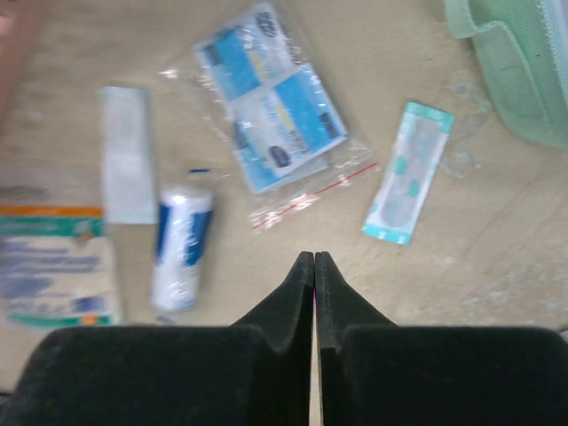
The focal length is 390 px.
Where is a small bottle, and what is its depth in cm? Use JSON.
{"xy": [187, 201], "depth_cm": 23.1}
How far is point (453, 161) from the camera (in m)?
0.24
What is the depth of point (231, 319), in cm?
28.5
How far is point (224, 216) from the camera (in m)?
0.26
